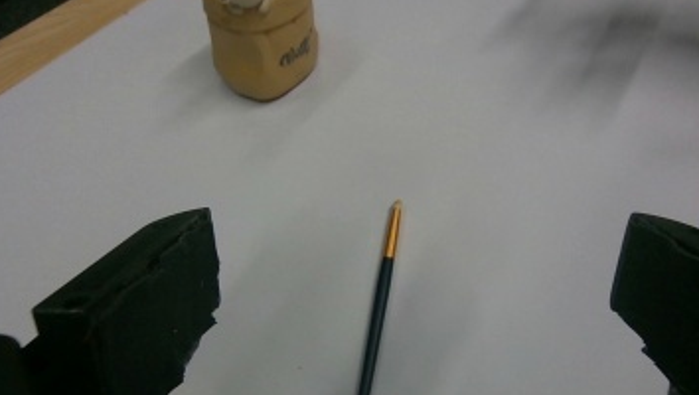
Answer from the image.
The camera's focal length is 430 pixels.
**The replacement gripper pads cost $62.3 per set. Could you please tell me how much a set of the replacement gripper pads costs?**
A set of the replacement gripper pads costs $62.3.

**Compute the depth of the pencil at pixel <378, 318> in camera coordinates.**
around 23.7 cm

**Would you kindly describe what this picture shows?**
A robot gripper's two dark fingers are held open over a white surface, with a slender black and gold tool between them and a tan object further back.

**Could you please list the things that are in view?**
In view are two dark gripper fingers, a thin black and gold brush-like tool, a tan pouch-like object with dark markings, and a white surface with a wooden edge.

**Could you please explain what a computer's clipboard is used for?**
A clipboard temporarily holds copied or cut data so that it can be pasted elsewhere.

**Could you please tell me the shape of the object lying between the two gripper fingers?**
Long, thin and straight

